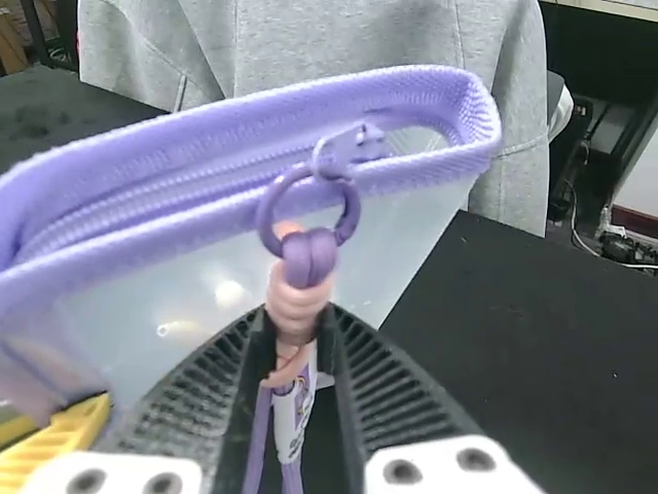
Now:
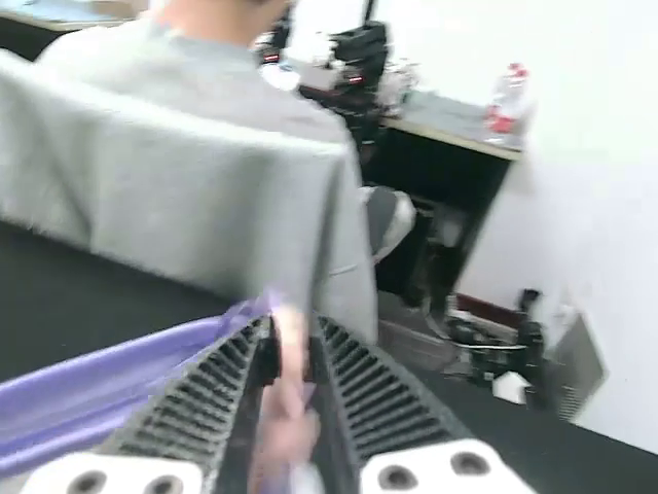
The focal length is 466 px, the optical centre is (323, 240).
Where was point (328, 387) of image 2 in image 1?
on the gripper
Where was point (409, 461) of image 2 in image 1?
on the gripper
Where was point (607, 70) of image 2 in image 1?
out of view
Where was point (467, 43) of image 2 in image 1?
out of view
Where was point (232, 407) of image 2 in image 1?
on the gripper
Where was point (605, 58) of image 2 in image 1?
out of view
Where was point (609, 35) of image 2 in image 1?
out of view
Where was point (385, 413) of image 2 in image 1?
on the gripper
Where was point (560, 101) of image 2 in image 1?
out of view
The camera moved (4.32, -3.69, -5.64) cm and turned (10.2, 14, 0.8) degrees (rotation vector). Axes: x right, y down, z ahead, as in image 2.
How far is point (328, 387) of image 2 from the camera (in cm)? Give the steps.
In image 1: it moves with the camera, so can't triangulate
Depth ≈ 10.4 cm
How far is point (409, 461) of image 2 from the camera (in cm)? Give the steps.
In image 1: it moves with the camera, so can't triangulate
Depth ≈ 7.8 cm
